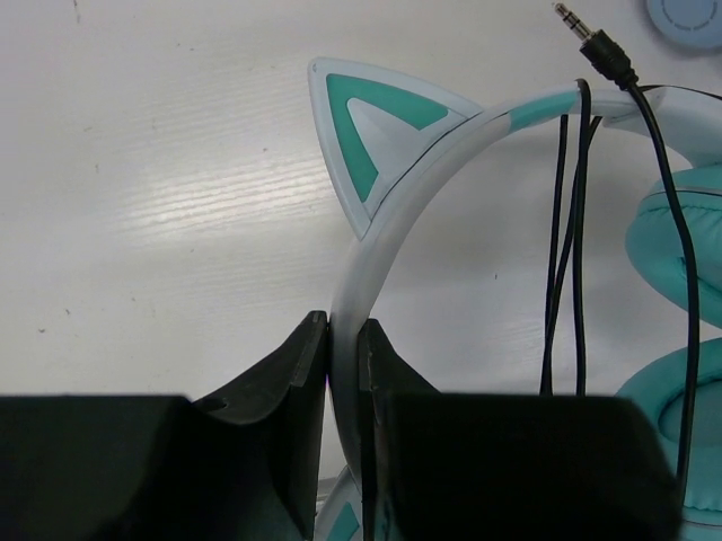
### How far away from the viewer does the point at (698, 74) sit, in cm? Round it.
~31 centimetres

### I'd like to know the distance between the point at (511, 145) and the point at (698, 74). Use cm. Round it.
~14 centimetres

### Camera-wise, the point at (43, 391) or the point at (679, 302), which is closer?
the point at (679, 302)

### How far is the point at (568, 151) from me, looking through this camera, in cm? Round it.
~31 centimetres

### Is the point at (563, 335) in excess of 75 centimetres from the lens? Reply YES or NO.
NO

### Measure the straight-line distance from the point at (679, 302) to the point at (549, 232). Use cm. Round it.
~16 centimetres

### What distance separates the point at (549, 232) from the camera, in cm? Round it.
~32 centimetres

### What is the distance between the camera and the point at (511, 145), in cm? Round it.
~31 centimetres

